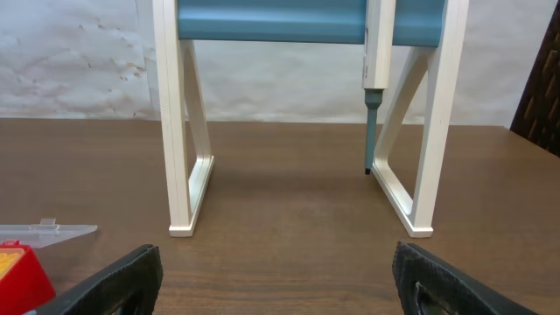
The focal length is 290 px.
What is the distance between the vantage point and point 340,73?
1.944ft

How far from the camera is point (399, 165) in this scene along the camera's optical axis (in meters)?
0.490

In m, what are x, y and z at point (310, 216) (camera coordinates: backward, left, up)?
(-0.374, -0.041, -0.074)

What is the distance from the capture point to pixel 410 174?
466mm

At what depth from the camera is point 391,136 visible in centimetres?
43.2

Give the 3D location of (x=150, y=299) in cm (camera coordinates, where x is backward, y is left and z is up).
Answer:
(-9.2, 4.1, -4.5)

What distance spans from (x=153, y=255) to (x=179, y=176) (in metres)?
0.230

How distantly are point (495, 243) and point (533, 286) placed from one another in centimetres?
5.7

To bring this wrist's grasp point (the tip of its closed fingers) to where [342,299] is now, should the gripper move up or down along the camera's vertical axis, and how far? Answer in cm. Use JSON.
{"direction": "down", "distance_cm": 10.0}

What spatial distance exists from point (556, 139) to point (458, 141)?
1.075 feet

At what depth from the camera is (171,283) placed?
0.934ft

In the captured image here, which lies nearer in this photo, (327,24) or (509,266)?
(327,24)

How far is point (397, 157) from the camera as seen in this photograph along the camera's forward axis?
0.513 m

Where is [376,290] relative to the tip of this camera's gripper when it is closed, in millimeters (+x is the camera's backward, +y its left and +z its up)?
(-187, -97, -96)

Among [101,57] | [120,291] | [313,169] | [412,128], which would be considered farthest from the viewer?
[412,128]

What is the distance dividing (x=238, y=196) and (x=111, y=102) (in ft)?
1.295

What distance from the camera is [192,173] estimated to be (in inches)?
16.59

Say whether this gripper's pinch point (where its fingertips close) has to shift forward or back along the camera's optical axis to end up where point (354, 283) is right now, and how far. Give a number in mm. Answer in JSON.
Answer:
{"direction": "forward", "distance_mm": 194}

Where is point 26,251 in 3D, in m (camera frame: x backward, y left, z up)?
(-0.232, 0.205, -0.075)

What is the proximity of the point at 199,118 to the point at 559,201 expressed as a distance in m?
0.533

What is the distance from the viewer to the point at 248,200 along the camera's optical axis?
0.398 metres

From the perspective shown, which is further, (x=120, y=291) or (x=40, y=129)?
(x=40, y=129)

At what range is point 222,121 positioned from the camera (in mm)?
629

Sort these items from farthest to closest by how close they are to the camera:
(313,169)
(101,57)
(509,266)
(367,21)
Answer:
(101,57)
(313,169)
(509,266)
(367,21)

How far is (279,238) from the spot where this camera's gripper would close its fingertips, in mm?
250

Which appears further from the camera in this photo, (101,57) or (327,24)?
(101,57)

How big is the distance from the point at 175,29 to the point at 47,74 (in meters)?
0.474
